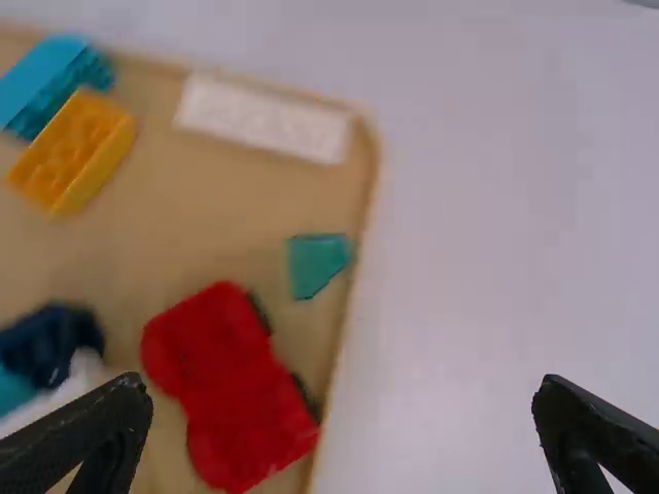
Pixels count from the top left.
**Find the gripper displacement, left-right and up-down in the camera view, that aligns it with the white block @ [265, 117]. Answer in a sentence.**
For the TCP to aim directly at the white block @ [265, 117], the required in-plane correction is 4.2cm to the left and 4.1cm up.

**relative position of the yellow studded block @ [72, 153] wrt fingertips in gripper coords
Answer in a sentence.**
Expressed in the hand's own frame, the displacement to the yellow studded block @ [72, 153] is 14.0cm to the left, 2.6cm up and 14.0cm forward.

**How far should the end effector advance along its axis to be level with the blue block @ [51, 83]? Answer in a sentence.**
Along where the gripper points, the separation between its tips and the blue block @ [51, 83] is 15.5cm.

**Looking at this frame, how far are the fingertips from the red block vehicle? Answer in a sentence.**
Distance from the claw tips to the red block vehicle is estimated at 11.0cm.

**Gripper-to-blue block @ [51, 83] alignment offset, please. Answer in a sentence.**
Pointing the fingers straight at the blue block @ [51, 83] calls for a shift of 15.0cm to the left and 6.0cm up.

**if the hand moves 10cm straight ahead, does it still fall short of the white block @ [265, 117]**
yep

